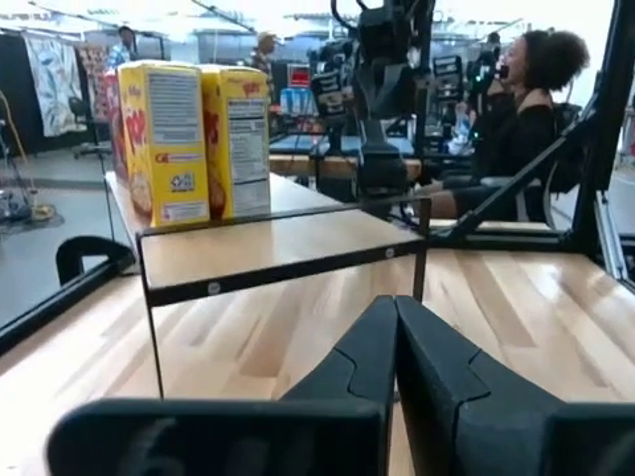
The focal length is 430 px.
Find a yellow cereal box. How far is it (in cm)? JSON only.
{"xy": [158, 83], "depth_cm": 29.8}
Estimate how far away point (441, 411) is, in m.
0.066
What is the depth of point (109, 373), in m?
0.397
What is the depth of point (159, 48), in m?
4.249
